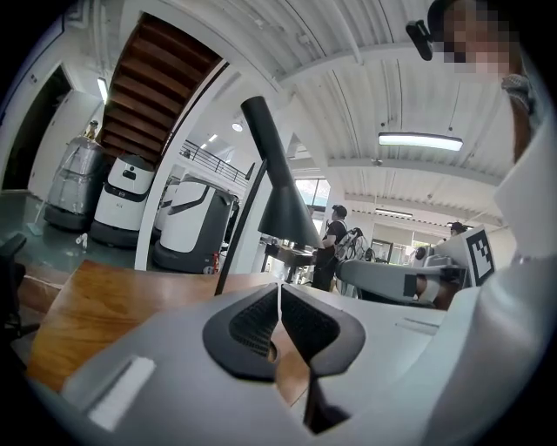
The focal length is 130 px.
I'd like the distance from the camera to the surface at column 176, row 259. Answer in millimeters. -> About 1144 mm from the camera.
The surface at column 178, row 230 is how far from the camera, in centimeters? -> Its depth is about 115.8 cm.
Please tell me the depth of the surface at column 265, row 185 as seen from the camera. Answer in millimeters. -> I'd say 1312 mm.
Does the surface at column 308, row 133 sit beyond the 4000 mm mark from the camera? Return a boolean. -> false
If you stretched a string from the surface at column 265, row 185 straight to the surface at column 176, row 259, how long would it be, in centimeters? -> About 121.6 cm.
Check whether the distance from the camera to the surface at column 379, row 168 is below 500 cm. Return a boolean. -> true
